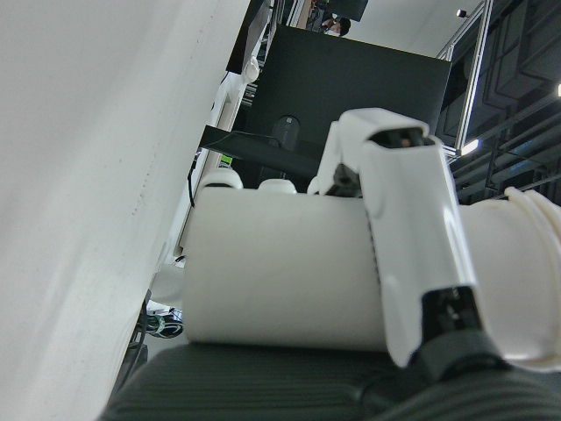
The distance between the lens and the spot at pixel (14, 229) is 0.178 metres.
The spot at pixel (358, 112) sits 0.108 metres from the camera.
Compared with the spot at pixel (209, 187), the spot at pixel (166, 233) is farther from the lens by 0.313 metres.
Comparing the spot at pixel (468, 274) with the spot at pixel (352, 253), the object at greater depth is the spot at pixel (352, 253).
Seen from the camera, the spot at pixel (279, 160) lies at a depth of 0.590 metres.
